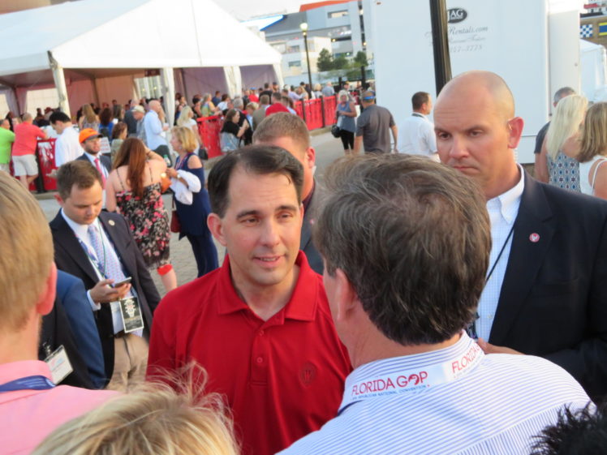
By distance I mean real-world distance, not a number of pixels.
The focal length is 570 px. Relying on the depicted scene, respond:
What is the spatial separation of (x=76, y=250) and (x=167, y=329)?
1.93 m

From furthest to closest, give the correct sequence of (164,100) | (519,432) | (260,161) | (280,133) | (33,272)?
(164,100), (280,133), (260,161), (33,272), (519,432)

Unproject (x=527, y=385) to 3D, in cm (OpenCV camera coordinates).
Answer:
(47, 33, 119)

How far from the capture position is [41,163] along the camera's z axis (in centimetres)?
1434

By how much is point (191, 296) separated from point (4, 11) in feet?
133

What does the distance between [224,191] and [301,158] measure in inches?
64.3

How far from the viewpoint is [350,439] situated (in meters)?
1.08

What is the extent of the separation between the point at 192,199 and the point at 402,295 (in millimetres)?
5734

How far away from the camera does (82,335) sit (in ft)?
9.75

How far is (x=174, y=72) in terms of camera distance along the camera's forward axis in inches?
1066

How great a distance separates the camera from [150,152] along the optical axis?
6.50 meters

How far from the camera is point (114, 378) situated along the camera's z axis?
147 inches

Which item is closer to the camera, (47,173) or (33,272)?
(33,272)

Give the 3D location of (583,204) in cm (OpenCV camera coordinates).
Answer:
(106, -9, 214)

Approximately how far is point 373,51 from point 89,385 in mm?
9073

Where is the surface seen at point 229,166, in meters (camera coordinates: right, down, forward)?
(-0.30, -0.25, 2.31)

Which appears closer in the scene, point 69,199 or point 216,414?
point 216,414

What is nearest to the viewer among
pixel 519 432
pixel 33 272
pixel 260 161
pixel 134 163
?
pixel 519 432

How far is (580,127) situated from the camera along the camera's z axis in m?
4.61

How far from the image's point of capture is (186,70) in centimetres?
2706

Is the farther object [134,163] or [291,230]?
[134,163]

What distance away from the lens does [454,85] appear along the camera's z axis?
2490mm

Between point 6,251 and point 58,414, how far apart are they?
1.31ft
